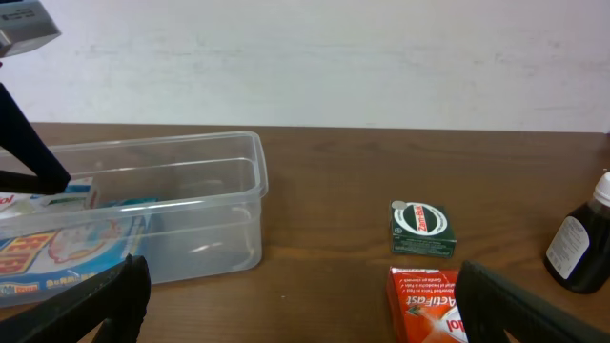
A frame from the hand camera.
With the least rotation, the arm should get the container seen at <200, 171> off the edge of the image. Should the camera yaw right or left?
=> right
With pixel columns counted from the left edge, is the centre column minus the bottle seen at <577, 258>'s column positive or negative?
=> negative
